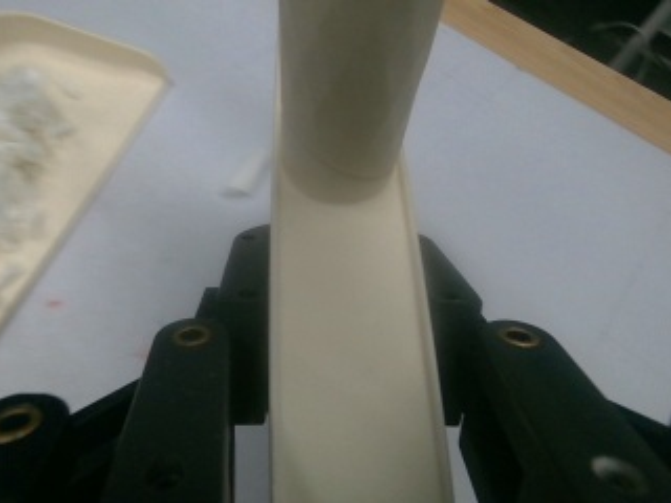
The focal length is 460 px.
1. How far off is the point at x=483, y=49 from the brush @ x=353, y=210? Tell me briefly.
It's about 29.0 cm.
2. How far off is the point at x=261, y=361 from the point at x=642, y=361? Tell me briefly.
It's about 20.6 cm.
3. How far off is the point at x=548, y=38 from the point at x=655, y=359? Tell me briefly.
It's about 28.0 cm.
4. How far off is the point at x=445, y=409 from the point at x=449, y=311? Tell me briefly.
It's about 1.7 cm.
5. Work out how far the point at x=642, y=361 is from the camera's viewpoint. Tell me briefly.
21.7 cm or so.
